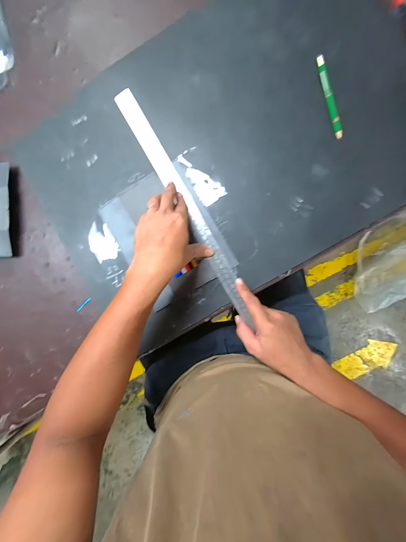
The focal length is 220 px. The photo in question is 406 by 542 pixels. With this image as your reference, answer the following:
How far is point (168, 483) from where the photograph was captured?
230 mm

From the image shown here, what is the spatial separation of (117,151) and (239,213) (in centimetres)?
25.3

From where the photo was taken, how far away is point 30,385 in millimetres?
448

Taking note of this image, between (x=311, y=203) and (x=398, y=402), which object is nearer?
(x=311, y=203)

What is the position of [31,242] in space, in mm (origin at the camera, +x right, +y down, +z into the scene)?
(-331, -55, 427)

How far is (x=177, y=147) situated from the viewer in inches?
15.47

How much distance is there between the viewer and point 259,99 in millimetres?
390

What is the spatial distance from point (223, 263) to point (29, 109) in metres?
0.48

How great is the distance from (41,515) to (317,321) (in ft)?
1.74

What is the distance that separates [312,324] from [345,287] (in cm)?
78.6

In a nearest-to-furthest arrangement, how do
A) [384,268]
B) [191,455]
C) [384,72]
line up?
[191,455]
[384,72]
[384,268]

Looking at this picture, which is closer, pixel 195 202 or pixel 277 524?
pixel 277 524

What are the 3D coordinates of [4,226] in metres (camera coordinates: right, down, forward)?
(-0.372, -0.083, 0.415)

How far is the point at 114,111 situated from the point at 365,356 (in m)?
1.41

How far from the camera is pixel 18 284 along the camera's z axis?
17.48 inches

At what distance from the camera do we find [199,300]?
40.2cm

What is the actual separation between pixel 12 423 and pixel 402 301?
1.46 m

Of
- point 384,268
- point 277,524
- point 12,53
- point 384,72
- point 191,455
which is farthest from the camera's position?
point 384,268

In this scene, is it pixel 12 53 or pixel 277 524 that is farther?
pixel 12 53

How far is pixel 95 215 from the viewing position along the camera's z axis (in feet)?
1.37

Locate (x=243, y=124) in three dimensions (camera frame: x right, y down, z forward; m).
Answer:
(0.071, -0.260, 0.393)

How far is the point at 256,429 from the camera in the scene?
0.874 feet

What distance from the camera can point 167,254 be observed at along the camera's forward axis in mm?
294
